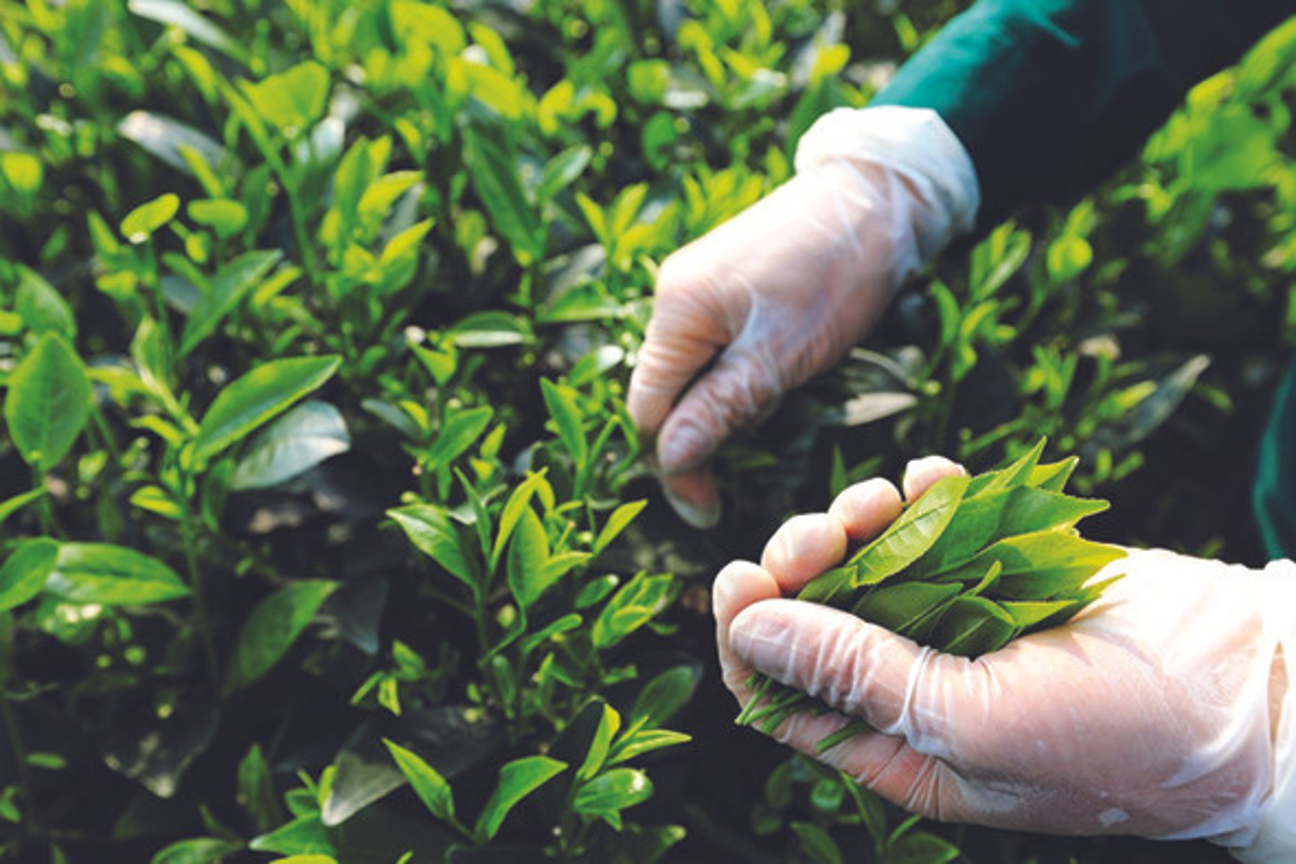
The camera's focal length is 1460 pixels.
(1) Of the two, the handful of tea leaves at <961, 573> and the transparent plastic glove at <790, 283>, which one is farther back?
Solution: It's the transparent plastic glove.
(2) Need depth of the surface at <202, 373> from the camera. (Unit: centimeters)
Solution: I'd say 52.7cm.
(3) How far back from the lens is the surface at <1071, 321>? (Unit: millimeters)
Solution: 599mm.
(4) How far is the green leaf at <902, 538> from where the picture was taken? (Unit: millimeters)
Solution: About 387mm.
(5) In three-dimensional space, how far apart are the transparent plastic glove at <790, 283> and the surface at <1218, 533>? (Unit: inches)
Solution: Looks like 10.6in.
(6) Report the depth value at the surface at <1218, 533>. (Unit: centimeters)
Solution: Estimated at 66.5cm.
